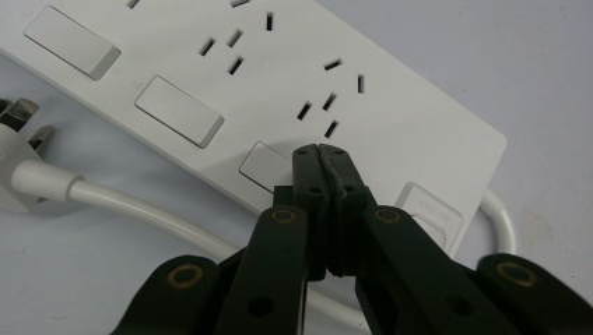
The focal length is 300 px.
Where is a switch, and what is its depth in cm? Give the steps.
Pixel: (263, 166)
Opposite edges: (259, 185), (279, 153)
Size in pixels = sqrt((279 - 259)**2 + (185 - 153)**2) = 38 px
Physical size ~ 1.4 cm
Depth = focal length * physical size / size in pixels = 300 * 1.4 / 38 = 11.1 cm
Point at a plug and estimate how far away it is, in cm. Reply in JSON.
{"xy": [20, 140], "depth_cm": 9.9}
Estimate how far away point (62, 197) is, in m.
0.102
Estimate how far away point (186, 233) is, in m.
0.107
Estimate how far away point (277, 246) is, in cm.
6.3
